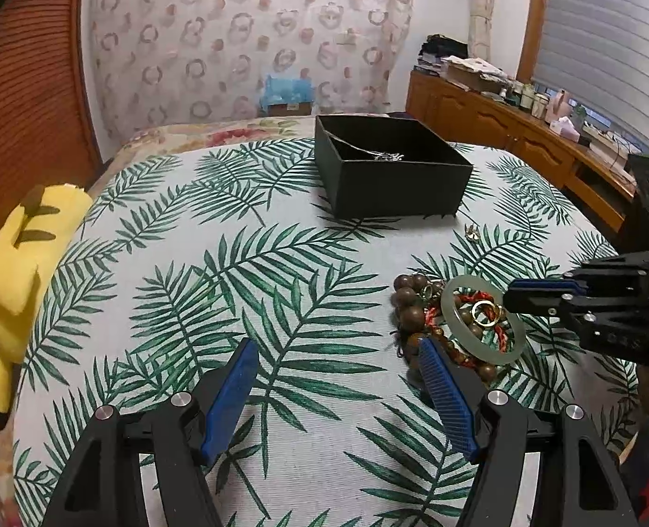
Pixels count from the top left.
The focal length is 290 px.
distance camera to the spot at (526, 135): 109.6 centimeters
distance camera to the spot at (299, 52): 163.0 centimeters
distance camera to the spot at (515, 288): 16.3 centimeters
